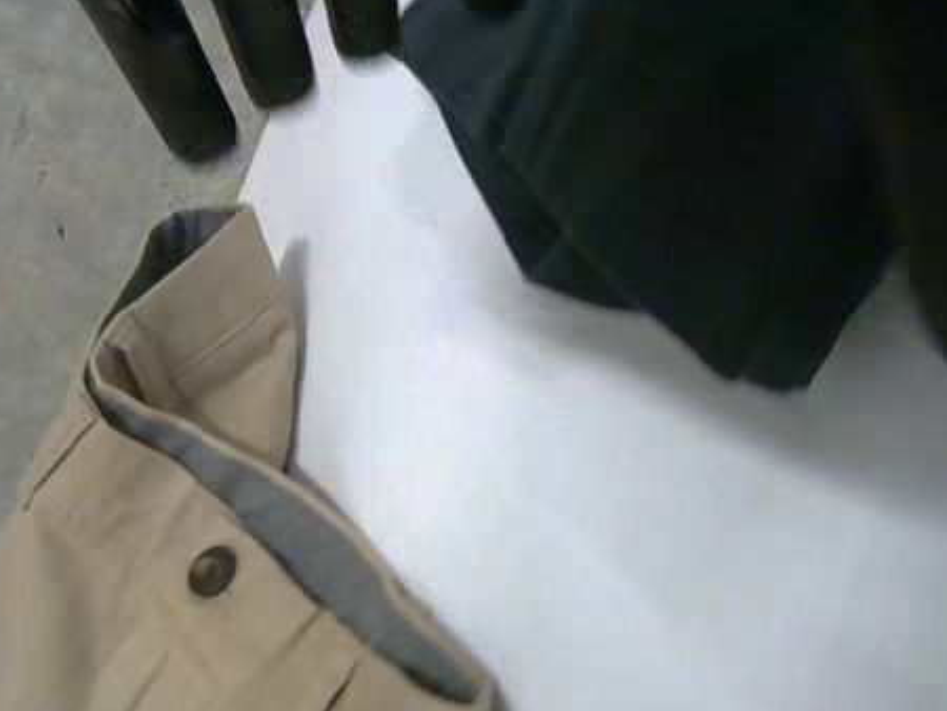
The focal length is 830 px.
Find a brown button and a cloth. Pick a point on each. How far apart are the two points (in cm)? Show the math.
Brown button: at (213, 571), depth ~ 28.5 cm
Cloth: at (207, 651), depth ~ 27.1 cm
Offset in the image plane ~ 2.2 cm
Depth offset = 28.5 - 27.1 = 1.4 cm
Straight-line distance = sqrt(offset in the image plane**2 + depth offset**2) = sqrt(2.2**2 + 1.4**2) = 2.6 cm
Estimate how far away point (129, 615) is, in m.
0.292
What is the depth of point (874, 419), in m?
0.153
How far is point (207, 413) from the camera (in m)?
0.335
